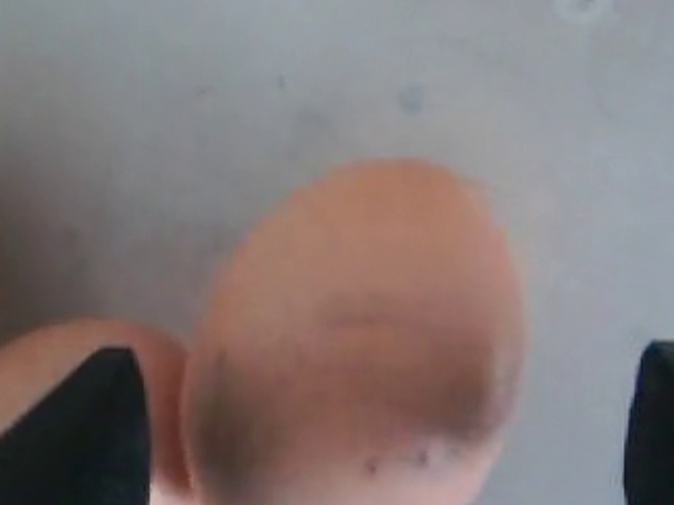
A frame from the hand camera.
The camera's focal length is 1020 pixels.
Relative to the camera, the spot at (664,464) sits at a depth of 11 centimeters.
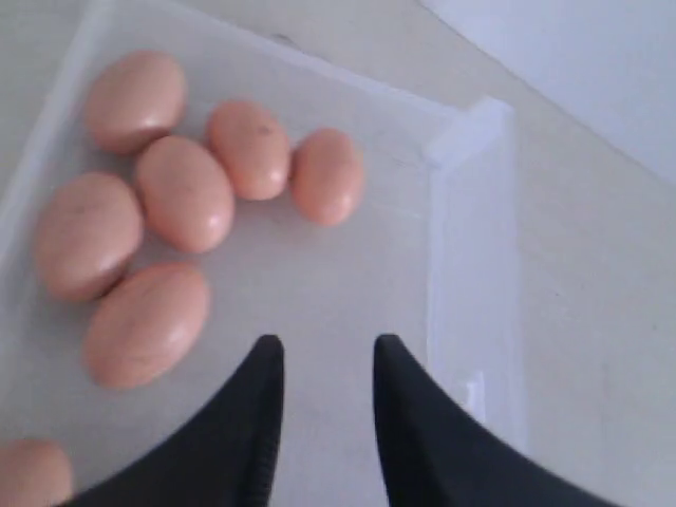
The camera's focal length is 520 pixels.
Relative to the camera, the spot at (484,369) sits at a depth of 33 centimeters.
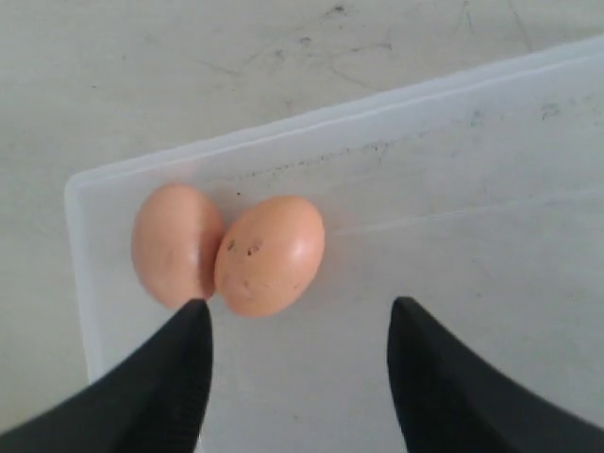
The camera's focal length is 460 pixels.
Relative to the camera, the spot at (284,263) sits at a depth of 18 centimeters.
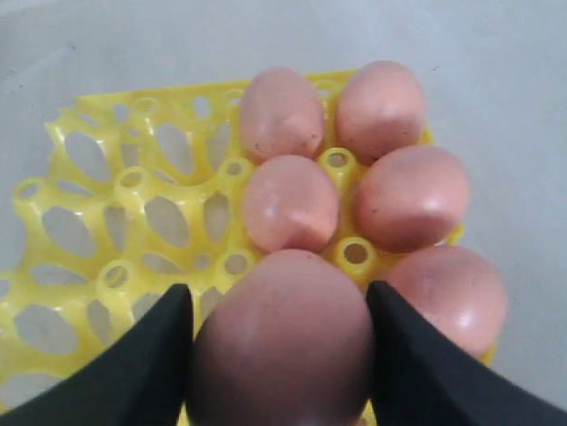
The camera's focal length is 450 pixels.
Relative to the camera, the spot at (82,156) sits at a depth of 26 centimeters.
